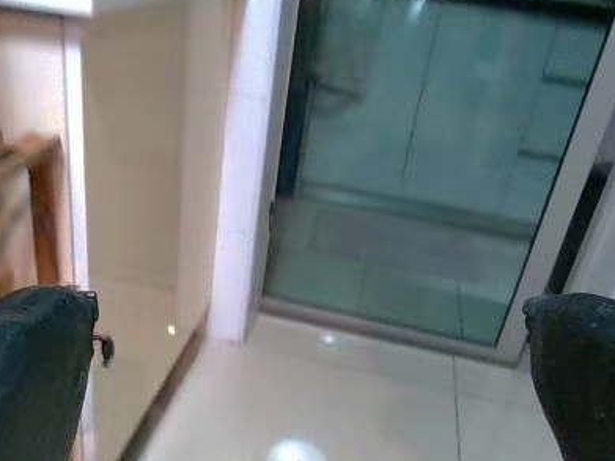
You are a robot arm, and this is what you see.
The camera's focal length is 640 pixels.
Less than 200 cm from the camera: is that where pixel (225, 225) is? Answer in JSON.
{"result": true}
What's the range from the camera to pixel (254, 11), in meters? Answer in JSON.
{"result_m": 1.04}
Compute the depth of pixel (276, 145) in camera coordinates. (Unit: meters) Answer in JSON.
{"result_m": 1.19}
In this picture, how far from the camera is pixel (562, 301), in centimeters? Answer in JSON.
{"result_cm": 9}
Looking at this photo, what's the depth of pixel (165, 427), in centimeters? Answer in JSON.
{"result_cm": 111}
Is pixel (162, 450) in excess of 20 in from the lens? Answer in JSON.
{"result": true}
